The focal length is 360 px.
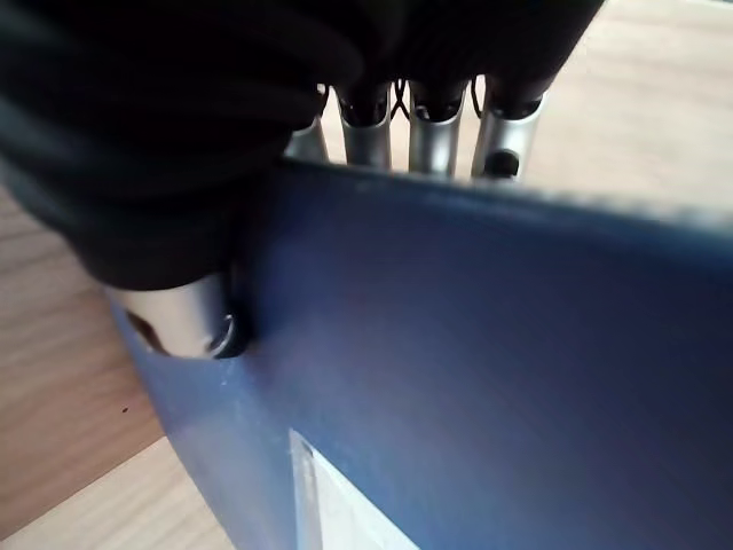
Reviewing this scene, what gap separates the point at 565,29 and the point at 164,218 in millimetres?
79

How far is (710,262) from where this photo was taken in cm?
3.5

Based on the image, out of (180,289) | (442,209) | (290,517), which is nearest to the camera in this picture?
(442,209)

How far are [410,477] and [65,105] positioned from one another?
8.5 cm

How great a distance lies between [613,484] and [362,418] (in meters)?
0.046

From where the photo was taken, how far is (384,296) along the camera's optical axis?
0.210 feet

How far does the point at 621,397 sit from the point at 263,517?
0.172m

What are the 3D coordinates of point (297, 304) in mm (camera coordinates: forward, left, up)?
(82, 12, -3)

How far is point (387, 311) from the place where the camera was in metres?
0.064

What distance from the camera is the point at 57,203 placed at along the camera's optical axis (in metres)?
0.057

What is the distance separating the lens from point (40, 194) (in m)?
0.056

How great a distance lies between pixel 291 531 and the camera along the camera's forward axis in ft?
0.483

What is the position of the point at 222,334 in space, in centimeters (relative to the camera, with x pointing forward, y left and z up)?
(9.4, 3.3, -1.1)

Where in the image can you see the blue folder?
(491, 379)

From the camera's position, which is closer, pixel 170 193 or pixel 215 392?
pixel 170 193

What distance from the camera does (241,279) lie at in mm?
95

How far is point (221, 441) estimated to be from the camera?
15.8 centimetres
